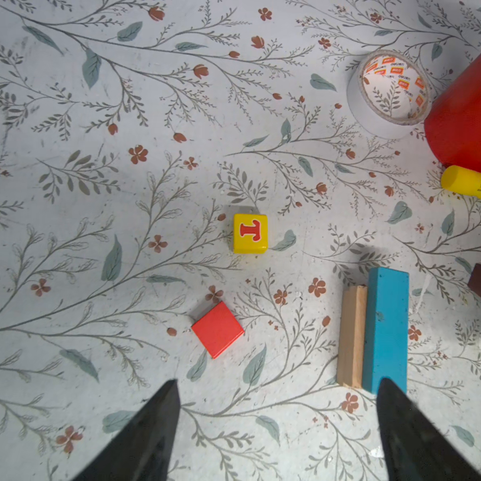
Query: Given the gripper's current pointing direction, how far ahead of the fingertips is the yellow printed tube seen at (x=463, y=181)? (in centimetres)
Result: 22
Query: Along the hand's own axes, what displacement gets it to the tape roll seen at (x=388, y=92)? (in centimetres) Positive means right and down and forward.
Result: (+14, -9, +30)
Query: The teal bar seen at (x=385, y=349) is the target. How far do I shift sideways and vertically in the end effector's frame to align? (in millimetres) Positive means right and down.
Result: (+84, +75)
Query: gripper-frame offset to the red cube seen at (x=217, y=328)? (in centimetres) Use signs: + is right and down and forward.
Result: (-5, +6, +10)
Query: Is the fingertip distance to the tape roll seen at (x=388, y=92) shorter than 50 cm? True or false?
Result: True
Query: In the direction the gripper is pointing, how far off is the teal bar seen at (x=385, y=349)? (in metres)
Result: 0.09
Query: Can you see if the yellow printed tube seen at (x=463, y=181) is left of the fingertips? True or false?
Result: False
